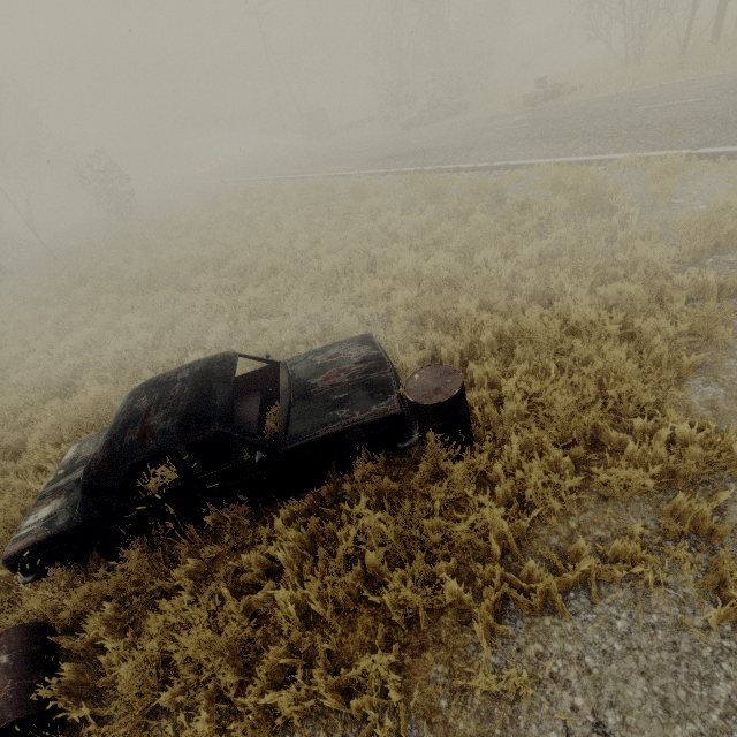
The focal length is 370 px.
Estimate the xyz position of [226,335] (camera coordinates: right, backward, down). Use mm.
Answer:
(-2696, -6984, -622)

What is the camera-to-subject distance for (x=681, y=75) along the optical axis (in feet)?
42.4

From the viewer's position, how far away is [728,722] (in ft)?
6.71

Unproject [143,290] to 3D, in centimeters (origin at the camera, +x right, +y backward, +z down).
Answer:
(-714, -1168, -246)

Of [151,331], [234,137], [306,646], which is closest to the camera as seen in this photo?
[306,646]

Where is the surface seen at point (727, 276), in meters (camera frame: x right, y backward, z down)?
(4.62, -4.75, -1.18)

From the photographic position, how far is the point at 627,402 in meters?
3.60

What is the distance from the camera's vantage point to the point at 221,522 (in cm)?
376

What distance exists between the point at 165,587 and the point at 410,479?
8.28 feet

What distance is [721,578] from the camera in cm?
239

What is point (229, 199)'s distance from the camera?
65.7 ft

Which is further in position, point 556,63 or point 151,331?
point 556,63

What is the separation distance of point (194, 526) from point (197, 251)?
461 inches

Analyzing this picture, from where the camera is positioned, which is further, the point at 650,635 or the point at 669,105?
the point at 669,105

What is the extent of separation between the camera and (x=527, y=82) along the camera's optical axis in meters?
26.3

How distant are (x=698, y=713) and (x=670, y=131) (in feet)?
35.8

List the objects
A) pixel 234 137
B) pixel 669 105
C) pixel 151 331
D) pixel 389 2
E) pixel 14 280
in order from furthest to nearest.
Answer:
1. pixel 234 137
2. pixel 389 2
3. pixel 14 280
4. pixel 669 105
5. pixel 151 331

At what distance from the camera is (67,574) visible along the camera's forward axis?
3.72 metres

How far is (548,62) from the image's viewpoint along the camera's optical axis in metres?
28.5

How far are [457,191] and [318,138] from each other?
99.4ft

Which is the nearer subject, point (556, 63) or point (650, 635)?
point (650, 635)

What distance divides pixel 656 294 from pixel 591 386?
6.98 ft
